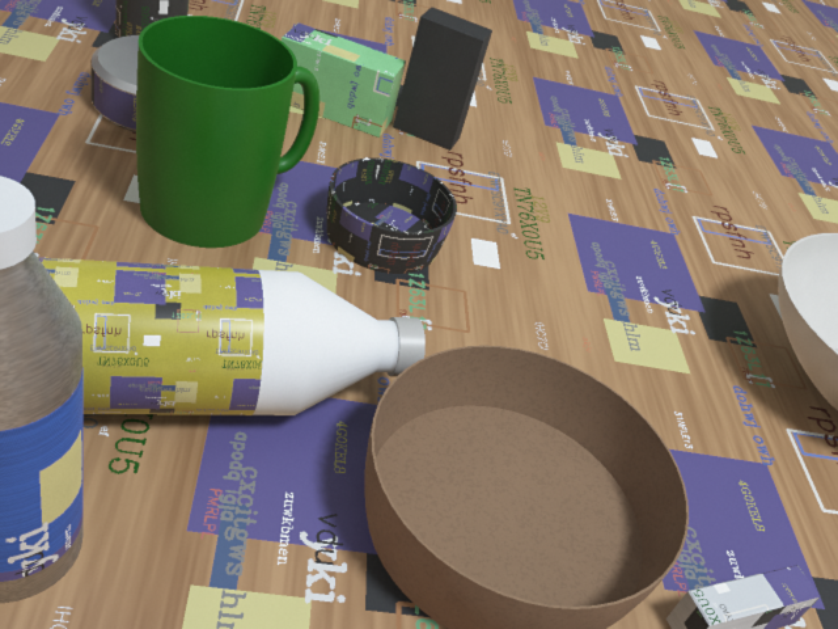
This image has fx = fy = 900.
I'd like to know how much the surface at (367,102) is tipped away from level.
about 90 degrees
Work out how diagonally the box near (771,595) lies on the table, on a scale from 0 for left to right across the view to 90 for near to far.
about 21 degrees
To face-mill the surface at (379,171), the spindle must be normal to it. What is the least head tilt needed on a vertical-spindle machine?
about 86 degrees
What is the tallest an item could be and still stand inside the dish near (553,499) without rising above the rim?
about 0.04 meters
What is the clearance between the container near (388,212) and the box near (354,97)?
about 0.08 meters
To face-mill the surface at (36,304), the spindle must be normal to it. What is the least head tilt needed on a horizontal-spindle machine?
about 24 degrees
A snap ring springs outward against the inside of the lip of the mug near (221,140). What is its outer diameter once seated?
about 0.08 meters
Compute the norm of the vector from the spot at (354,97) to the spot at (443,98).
about 0.07 meters
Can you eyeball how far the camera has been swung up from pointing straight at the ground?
about 51 degrees
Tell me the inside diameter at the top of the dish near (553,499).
about 0.14 meters
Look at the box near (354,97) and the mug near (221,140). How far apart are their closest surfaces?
about 0.10 meters
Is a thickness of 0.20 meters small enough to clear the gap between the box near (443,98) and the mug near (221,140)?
no
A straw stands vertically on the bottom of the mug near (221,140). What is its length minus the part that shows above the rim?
about 0.10 meters
